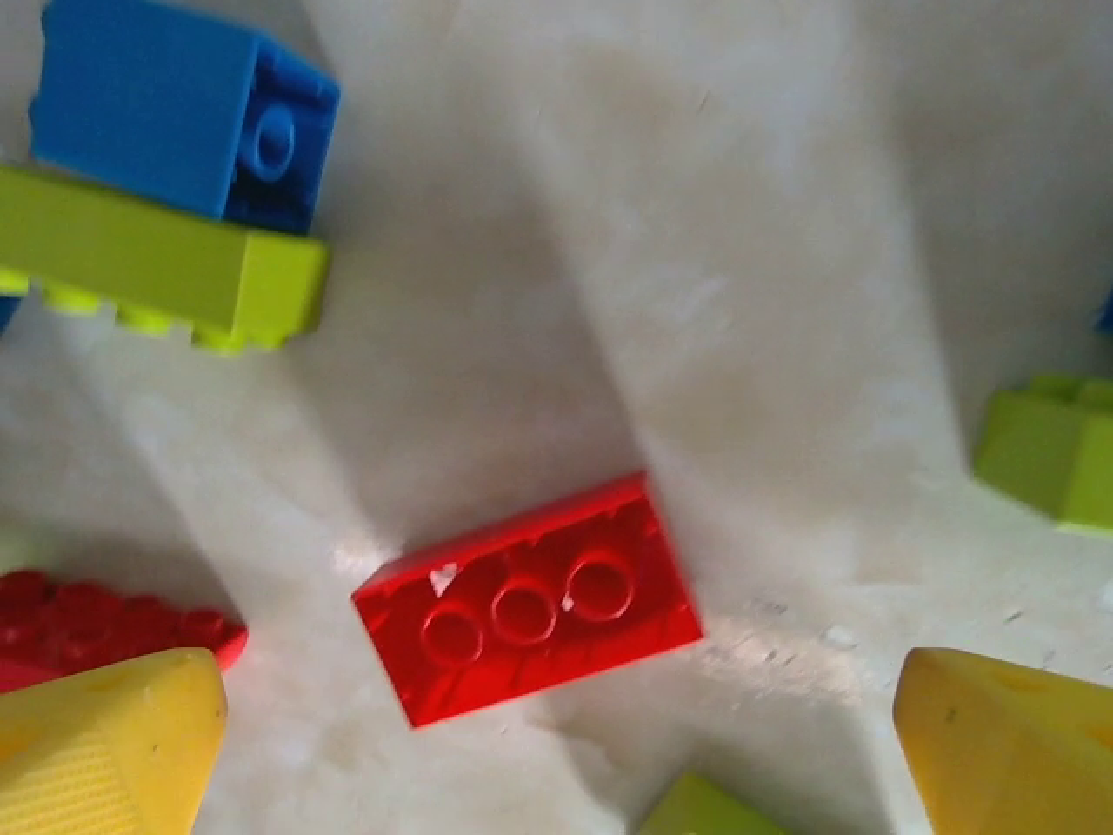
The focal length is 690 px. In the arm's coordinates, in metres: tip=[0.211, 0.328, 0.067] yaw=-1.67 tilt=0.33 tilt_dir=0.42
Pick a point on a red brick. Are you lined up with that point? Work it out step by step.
Red brick: at (527, 601)
Going straight down, the gripper lands at: (593, 576)
Gap right in the image ≈ -0.014 m
Gap up in the image ≈ -0.007 m
Image right, in the arm's axes = (cos(yaw), sin(yaw)) = (cos(-1.67), sin(-1.67)) = (-0.099, -0.995)
Image up, in the arm's axes = (-sin(yaw), cos(yaw)) = (0.995, -0.099)
Move = gap right * image right + gap up * image up = -0.014 * (-0.099, -0.995) + (-0.007) * (0.995, -0.099) = (-0.006, 0.015) m
Goal = tip + move = (0.211, 0.328) + (-0.006, 0.015) = (0.205, 0.343) m
Length of the move = sqrt((-0.006)^2 + 0.015^2) = 0.016 m
Lined up (within 0.02 m)? 0.016 < 0.02, so yes
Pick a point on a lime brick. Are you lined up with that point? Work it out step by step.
Lime brick: at (1049, 453)
Going straight down, the gripper lands at: (593, 576)
Gap right in the image ≈ 0.077 m
Gap up in the image ≈ 0.027 m
Image right, in the arm's axes = (cos(yaw), sin(yaw)) = (cos(-1.67), sin(-1.67)) = (-0.099, -0.995)
Image up, in the arm's axes = (-sin(yaw), cos(yaw)) = (0.995, -0.099)
Move = gap right * image right + gap up * image up = 0.077 * (-0.099, -0.995) + 0.027 * (0.995, -0.099) = (0.019, -0.079) m
Goal = tip + move = (0.211, 0.328) + (0.019, -0.079) = (0.230, 0.249) m
Length of the move = sqrt(0.019^2 + (-0.079)^2) = 0.081 m
Lined up (within 0.02 m)? 0.081 >= 0.02, so no
